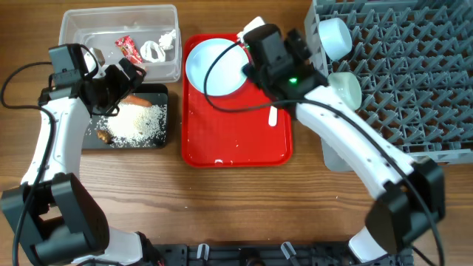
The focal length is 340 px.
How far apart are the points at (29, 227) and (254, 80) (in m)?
0.491
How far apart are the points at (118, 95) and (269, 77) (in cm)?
35.1
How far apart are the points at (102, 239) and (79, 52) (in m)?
0.372
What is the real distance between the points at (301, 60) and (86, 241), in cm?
50.2
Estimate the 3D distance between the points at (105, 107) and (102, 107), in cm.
0.8
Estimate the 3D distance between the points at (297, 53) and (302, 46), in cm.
2.5
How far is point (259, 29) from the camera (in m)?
0.592
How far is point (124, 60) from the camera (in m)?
0.748
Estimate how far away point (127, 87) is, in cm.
73.3
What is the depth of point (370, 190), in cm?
45.8
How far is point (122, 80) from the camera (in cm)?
73.2
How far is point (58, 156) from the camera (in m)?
0.463
